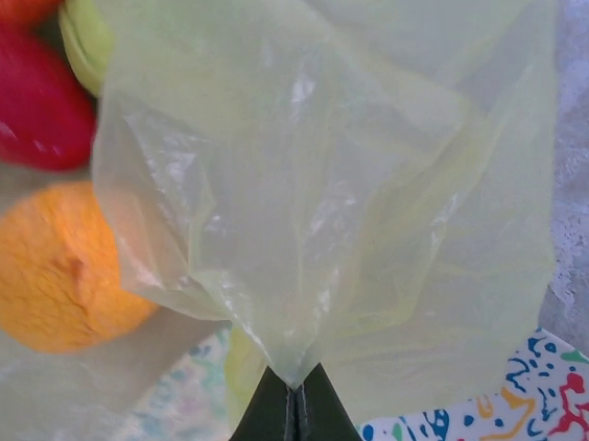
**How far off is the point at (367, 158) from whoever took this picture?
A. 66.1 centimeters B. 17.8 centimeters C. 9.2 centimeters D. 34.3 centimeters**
B. 17.8 centimeters

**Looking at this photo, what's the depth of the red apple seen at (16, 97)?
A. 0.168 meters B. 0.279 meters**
A. 0.168 meters

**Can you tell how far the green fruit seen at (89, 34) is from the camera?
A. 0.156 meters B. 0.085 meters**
A. 0.156 meters

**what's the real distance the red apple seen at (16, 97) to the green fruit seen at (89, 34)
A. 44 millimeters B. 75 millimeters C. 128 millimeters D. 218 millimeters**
A. 44 millimeters

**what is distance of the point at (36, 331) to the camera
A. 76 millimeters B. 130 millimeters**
B. 130 millimeters

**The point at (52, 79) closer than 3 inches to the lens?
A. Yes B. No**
B. No

